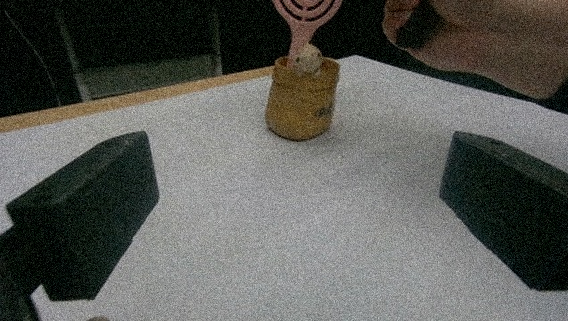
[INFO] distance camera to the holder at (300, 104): 31.1 cm
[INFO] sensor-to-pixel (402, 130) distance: 37.8 cm
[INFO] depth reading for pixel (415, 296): 18.0 cm
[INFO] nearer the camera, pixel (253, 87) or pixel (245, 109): pixel (245, 109)
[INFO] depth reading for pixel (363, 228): 22.6 cm
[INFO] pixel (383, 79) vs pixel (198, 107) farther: pixel (383, 79)
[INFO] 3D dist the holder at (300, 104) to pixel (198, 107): 16.2 cm
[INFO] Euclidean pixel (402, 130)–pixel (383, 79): 22.2 cm
